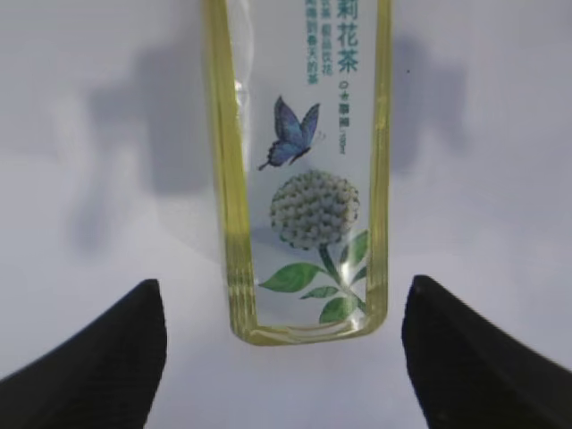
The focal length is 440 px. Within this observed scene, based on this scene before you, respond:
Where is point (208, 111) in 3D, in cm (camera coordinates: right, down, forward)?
(-3.4, -3.7, 18.6)

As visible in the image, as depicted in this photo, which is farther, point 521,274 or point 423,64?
point 521,274

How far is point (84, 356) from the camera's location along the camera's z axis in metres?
0.079

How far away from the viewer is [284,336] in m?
0.148

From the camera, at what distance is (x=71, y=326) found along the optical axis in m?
0.202

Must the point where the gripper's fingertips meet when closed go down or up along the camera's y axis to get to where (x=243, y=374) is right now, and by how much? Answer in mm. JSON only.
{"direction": "down", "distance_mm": 63}

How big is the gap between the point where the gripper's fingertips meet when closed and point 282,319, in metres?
0.029

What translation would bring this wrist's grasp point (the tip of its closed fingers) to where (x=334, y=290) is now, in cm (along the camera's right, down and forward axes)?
(1.7, 0.5, 2.4)

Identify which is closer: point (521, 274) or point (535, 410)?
point (535, 410)

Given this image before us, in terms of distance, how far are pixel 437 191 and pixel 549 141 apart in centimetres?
5.9

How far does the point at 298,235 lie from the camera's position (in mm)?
139

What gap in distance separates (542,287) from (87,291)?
0.747ft

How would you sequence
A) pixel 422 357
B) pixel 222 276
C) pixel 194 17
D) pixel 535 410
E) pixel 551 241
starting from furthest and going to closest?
pixel 551 241 > pixel 222 276 > pixel 194 17 > pixel 422 357 > pixel 535 410

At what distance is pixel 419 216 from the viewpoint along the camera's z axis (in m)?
0.213

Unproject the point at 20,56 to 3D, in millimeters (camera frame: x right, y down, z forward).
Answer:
(-104, -55, 171)

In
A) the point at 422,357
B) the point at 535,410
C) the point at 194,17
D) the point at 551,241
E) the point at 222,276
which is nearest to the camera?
the point at 535,410

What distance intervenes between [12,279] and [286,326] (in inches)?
5.01

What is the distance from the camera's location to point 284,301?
0.144m

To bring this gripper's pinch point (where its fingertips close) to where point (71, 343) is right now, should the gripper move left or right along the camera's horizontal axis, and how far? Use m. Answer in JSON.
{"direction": "left", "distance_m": 0.040}

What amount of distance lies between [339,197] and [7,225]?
0.143m

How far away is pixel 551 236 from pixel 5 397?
0.785 ft

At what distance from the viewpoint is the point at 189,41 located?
17.8 cm

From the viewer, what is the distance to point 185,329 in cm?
21.0

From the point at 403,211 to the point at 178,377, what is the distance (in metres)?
0.136

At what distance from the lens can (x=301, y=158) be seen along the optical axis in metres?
0.133

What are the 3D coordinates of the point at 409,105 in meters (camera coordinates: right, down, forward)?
(0.055, -0.042, 0.198)
